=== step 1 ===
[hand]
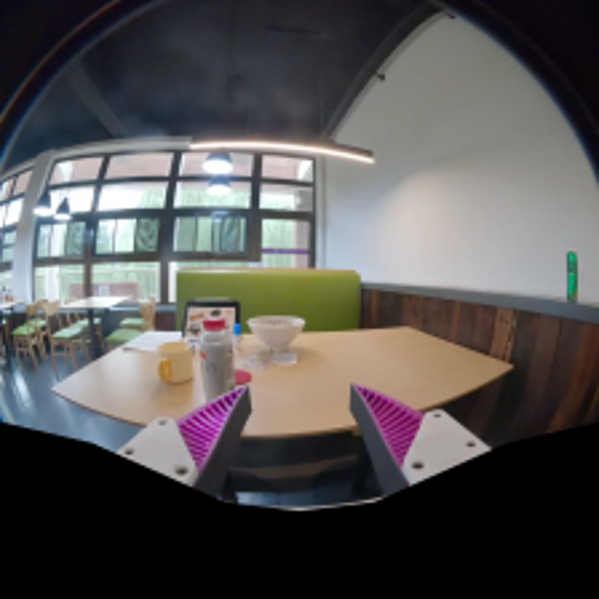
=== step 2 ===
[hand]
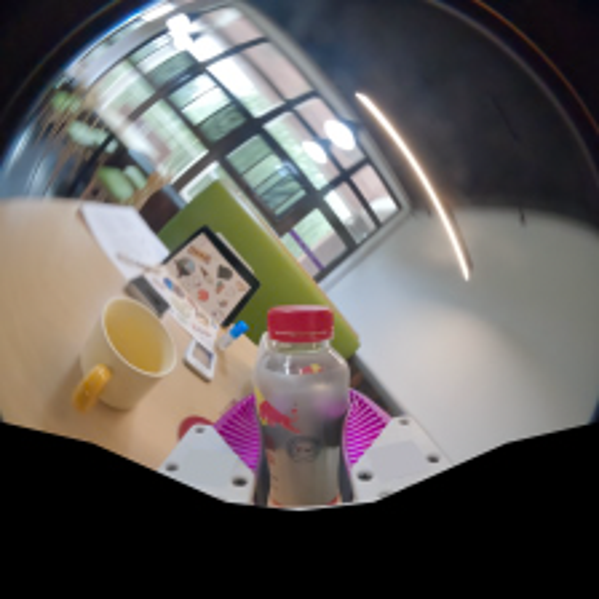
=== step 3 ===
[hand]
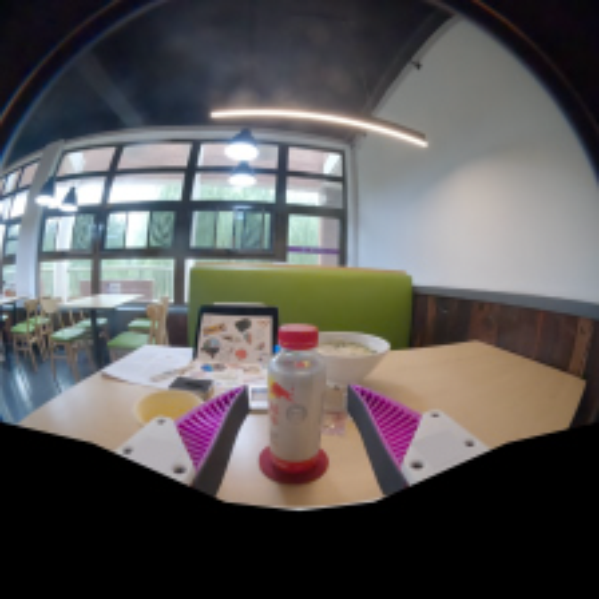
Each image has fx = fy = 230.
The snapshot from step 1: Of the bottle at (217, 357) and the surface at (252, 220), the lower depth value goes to the bottle at (217, 357).
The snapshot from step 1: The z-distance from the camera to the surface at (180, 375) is 48 cm.
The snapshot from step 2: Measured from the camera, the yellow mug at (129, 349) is 21 cm away.
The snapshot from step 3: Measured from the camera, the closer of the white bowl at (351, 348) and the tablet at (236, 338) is the white bowl.
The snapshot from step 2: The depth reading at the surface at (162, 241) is 106 cm.
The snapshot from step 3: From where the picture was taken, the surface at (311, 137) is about 275 cm away.
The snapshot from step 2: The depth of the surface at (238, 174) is 258 cm.
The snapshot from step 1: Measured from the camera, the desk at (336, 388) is 51 cm away.
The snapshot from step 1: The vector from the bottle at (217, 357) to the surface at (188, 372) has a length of 19 cm.
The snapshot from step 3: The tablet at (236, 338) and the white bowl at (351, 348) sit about 32 cm from each other.
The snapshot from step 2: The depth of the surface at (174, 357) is 20 cm.
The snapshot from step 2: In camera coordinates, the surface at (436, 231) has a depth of 216 cm.
